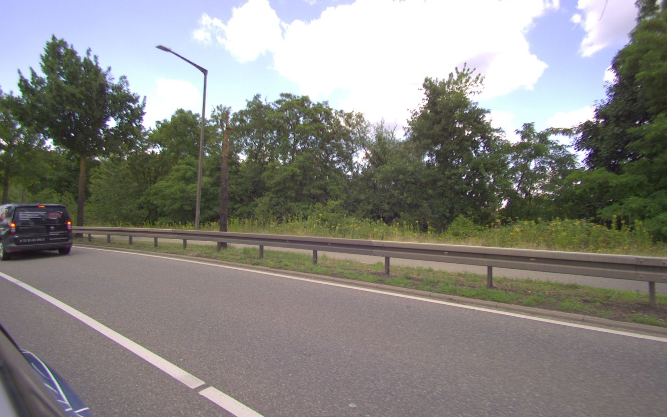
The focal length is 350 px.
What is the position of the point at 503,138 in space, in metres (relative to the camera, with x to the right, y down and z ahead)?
(10.57, -4.06, 20.95)

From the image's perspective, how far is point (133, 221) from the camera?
3191cm

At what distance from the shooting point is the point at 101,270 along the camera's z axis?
9.00 metres

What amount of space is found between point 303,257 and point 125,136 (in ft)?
52.7

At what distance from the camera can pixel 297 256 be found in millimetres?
9994

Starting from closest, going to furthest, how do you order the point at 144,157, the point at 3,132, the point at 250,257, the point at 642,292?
the point at 642,292, the point at 250,257, the point at 3,132, the point at 144,157

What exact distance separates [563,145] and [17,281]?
21475 millimetres

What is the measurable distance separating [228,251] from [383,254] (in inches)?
265

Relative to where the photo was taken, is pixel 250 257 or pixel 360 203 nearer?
pixel 250 257

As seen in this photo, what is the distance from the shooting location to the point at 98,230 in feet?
49.7

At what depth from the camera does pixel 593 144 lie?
55.6ft

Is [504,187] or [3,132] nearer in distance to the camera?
[504,187]

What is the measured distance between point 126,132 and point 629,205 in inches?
940

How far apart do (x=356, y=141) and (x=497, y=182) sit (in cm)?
1589

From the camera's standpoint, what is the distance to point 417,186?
63.1 ft

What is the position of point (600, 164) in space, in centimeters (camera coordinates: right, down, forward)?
(1393, -213, 1776)

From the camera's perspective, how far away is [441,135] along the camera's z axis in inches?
784

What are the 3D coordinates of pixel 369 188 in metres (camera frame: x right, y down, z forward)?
(3.33, -1.48, 28.13)

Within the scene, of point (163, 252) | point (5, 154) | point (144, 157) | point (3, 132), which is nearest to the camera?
point (163, 252)

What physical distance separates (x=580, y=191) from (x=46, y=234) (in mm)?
19896

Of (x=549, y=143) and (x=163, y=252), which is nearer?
(x=163, y=252)

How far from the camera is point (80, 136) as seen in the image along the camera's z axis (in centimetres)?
1810

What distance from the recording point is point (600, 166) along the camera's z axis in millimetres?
16798
